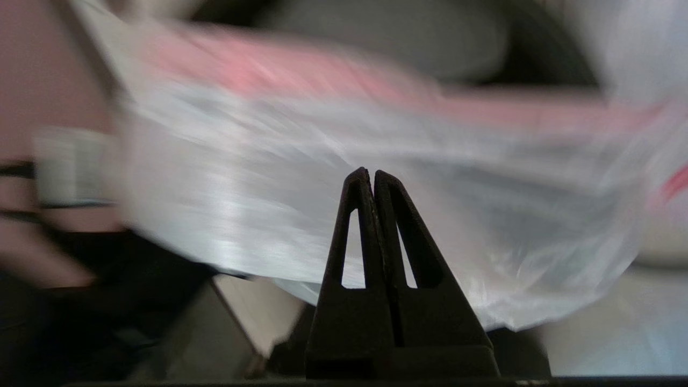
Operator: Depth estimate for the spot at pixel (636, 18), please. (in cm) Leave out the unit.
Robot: 26.5
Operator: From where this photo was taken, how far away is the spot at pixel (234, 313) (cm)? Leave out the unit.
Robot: 98.7
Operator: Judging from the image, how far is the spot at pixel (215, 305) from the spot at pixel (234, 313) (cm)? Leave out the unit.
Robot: 6.2
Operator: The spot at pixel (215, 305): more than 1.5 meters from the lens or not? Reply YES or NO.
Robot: NO.
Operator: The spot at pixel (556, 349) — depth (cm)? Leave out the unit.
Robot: 62.5
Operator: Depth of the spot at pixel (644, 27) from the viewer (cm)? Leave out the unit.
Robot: 26.3
